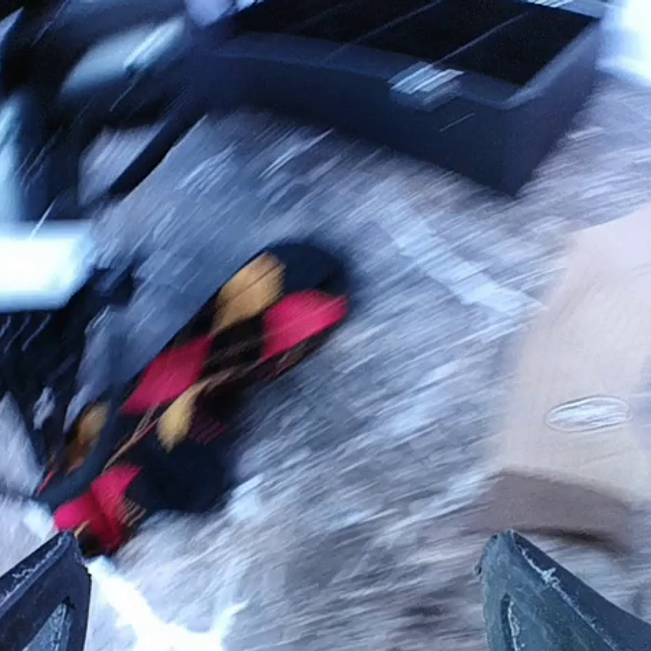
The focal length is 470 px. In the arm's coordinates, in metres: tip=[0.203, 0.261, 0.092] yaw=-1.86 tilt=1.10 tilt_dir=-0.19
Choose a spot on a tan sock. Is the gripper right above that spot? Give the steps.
Tan sock: pixel (572, 461)
Going straight down, the gripper lands at: (329, 596)
Error right in the image ≈ 0.107 m
Error up in the image ≈ 0.040 m
Image right, in the arm's axes = (cos(yaw), sin(yaw)) = (cos(-1.86), sin(-1.86)) = (-0.285, -0.958)
Image up, in the arm's axes = (-sin(yaw), cos(yaw)) = (0.958, -0.285)
Move = error right × image right + error up × image up = 0.107 × (-0.285, -0.958) + 0.040 × (0.958, -0.285) = (0.008, -0.114) m
Target = tip + move = (0.203, 0.261) + (0.008, -0.114) = (0.211, 0.147) m
Length of the move = √(0.008² + (-0.114)²) = 0.114 m
Lined up (within 0.02 m)? 0.114 ≥ 0.02, so no
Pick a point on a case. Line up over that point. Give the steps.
Case: pixel (468, 85)
Going straight down, the gripper lands at: (329, 596)
Error right in the image ≈ 0.104 m
Error up in the image ≈ 0.231 m
Image right, in the arm's axes = (cos(yaw), sin(yaw)) = (cos(-1.86), sin(-1.86)) = (-0.285, -0.958)
Image up, in the arm's axes = (-sin(yaw), cos(yaw)) = (0.958, -0.285)
Move = error right × image right + error up × image up = 0.104 × (-0.285, -0.958) + 0.231 × (0.958, -0.285) = (0.192, -0.165) m
Target = tip + move = (0.203, 0.261) + (0.192, -0.165) = (0.395, 0.096) m
Length of the move = √(0.192² + (-0.165)²) = 0.253 m
Already lined up (within 0.02 m)? 0.253 ≥ 0.02, so no
